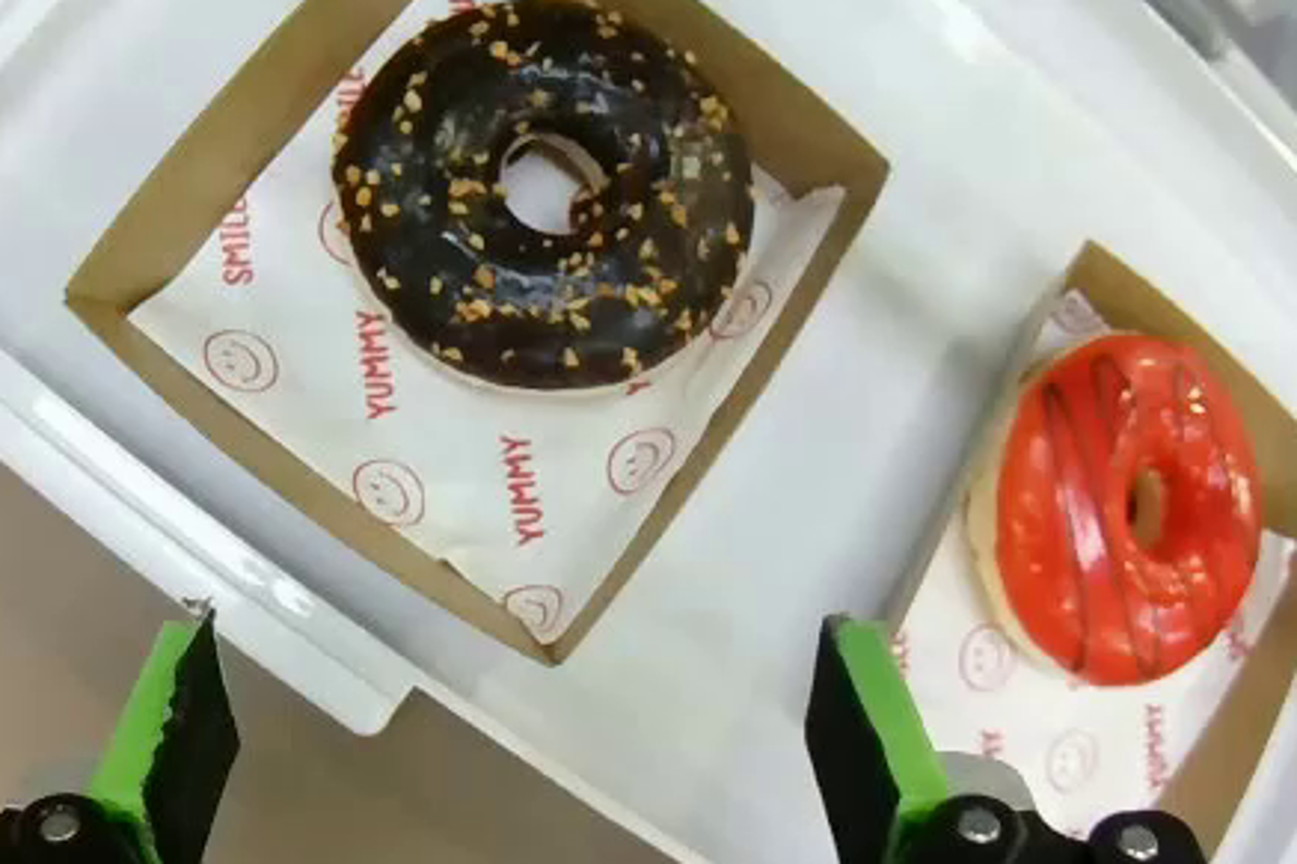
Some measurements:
Starting above the red donut at (1111,518), does the gripper need to move left in the image to reach the chocolate donut at (517,307)? Answer in JSON.
=> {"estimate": "yes"}
Slicing the image top to bottom at a point between the red donut at (1111,518) and the chocolate donut at (517,307), would the red donut at (1111,518) be in the left or right half? Answer in JSON.
=> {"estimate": "right"}
